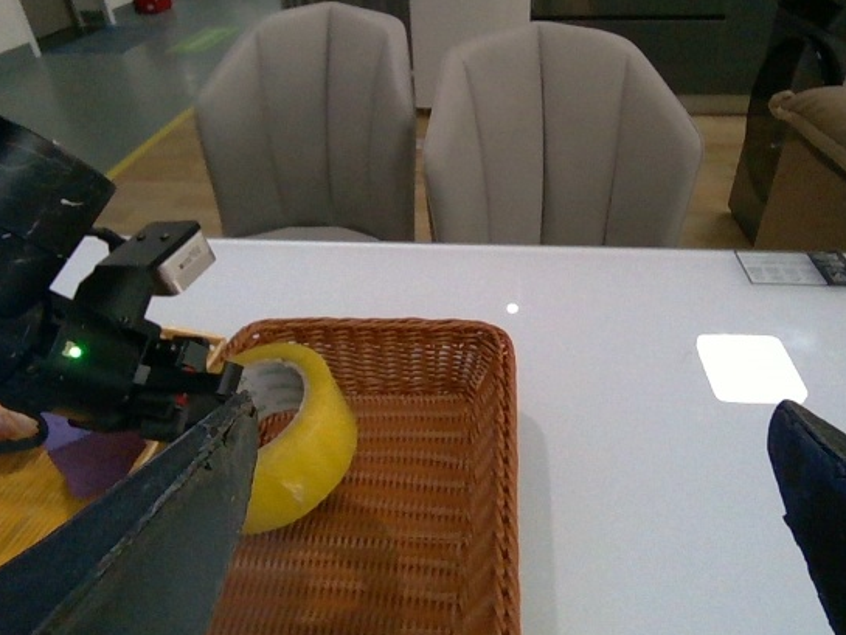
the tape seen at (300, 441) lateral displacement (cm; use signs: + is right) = -10.5
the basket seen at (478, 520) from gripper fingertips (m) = 0.355
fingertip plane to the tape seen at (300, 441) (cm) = 19.3
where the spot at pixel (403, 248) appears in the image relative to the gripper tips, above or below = above
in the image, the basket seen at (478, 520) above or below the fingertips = below
